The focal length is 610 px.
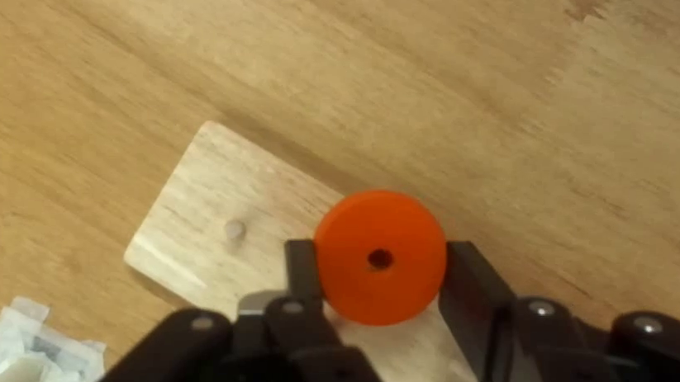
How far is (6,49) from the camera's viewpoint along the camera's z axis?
200mm

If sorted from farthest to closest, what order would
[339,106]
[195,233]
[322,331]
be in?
[339,106]
[195,233]
[322,331]

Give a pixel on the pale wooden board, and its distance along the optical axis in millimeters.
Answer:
[187, 217], 188 millimeters

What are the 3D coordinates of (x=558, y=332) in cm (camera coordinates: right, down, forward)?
(4.2, 2.8, 12.4)

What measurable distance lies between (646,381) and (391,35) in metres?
0.136

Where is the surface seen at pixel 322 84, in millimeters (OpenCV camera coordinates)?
(-6, -36, 210)

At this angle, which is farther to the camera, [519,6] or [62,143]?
[519,6]

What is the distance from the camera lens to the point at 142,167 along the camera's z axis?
20.0 cm

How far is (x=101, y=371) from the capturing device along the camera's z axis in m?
0.190

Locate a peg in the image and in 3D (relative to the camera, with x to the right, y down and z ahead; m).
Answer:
[233, 230], at (-0.034, 0.013, 0.188)

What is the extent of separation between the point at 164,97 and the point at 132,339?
0.082 metres

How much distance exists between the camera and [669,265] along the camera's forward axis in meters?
0.213

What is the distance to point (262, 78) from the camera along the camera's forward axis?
208 millimetres

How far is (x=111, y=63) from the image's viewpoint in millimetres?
203

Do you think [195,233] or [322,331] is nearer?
[322,331]

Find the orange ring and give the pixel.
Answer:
(381, 291)

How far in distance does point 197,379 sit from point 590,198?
15.6 cm

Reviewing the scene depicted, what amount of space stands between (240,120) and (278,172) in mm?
27

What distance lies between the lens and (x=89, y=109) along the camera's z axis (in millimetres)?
201

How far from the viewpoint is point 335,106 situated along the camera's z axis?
209 millimetres
